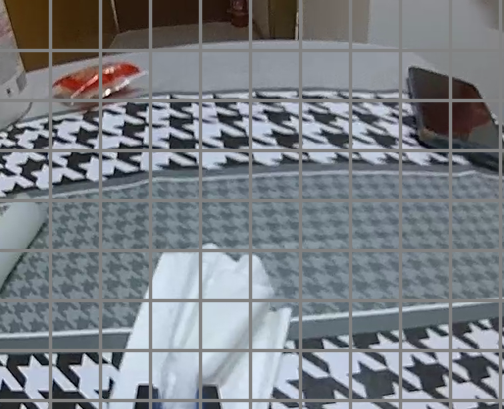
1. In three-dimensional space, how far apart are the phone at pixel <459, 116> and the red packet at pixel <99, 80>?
12.0 inches
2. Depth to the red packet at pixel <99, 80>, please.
12.9 inches
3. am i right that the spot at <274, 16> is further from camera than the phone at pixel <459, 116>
Yes
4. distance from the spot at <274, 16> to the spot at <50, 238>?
108.6 inches
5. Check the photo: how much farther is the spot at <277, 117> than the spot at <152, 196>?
3.1 inches
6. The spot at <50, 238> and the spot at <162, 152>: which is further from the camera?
The spot at <162, 152>
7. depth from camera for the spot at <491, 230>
8.6 inches
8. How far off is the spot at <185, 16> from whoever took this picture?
138.9 inches
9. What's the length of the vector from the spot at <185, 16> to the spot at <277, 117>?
145.6 inches
